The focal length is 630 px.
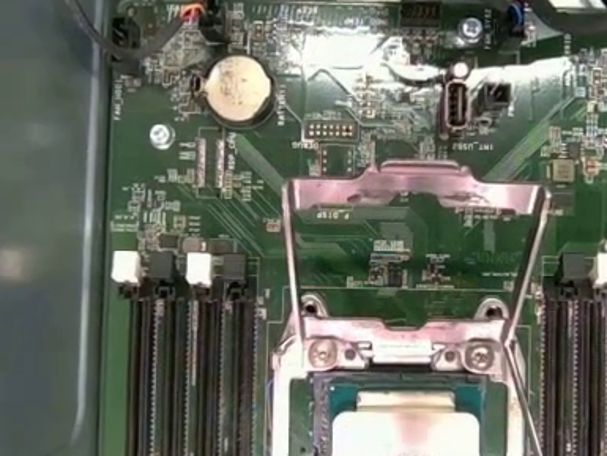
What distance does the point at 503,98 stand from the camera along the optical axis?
18.1cm

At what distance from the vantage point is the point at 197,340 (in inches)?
7.49

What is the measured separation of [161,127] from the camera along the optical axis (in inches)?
7.74

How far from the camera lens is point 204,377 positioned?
0.190 m

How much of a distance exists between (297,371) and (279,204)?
0.051 meters

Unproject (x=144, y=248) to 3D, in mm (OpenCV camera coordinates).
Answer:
(-48, 6, 196)

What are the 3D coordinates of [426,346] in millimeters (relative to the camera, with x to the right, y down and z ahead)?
(36, 35, 181)

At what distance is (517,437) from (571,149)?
90 millimetres

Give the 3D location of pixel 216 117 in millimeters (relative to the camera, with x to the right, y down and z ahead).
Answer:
(-26, -33, 194)

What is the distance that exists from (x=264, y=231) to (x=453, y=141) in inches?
2.53

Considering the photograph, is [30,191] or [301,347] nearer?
[30,191]

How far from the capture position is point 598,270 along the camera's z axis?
16.6 centimetres

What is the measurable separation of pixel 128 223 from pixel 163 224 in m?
0.011

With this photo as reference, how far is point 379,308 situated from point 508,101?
0.073 meters

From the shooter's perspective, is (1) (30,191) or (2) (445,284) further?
(2) (445,284)

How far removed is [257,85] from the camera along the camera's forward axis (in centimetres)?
19.0

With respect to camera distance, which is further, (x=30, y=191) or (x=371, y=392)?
(x=371, y=392)

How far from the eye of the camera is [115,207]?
7.79 inches

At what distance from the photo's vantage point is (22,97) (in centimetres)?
15.5

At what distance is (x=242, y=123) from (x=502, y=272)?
3.58 inches

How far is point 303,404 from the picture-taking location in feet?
0.615
